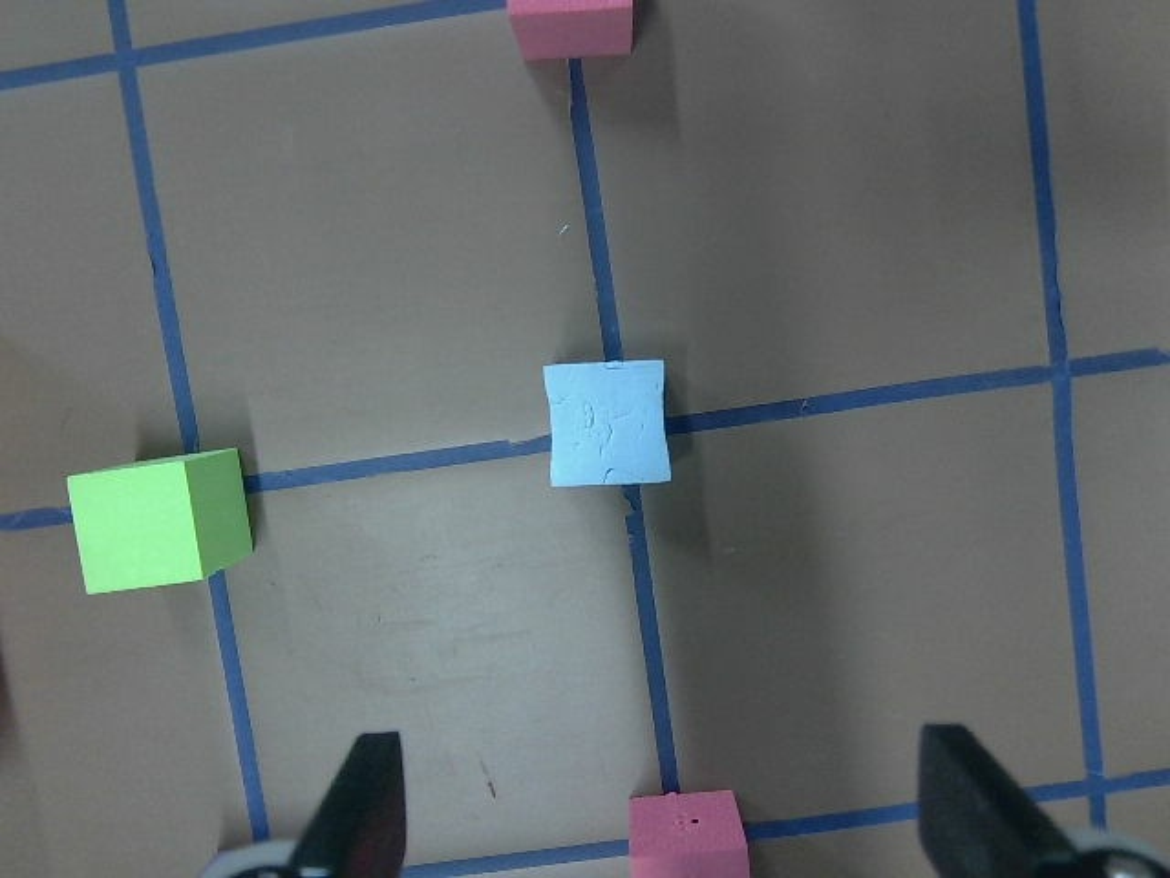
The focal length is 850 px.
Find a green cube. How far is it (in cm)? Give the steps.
Location: (156, 522)
Opposite edges: (151, 462), (170, 583)
Span in pixels = sqrt((170 - 151)^2 + (583 - 462)^2) = 122 px
Real span ≈ 6.2 cm
Depth = focal length * real span / span in pixels = 850 * 6.2 / 122 = 43.2 cm
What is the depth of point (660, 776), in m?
0.49
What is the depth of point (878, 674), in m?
0.48
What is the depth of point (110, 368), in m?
0.48
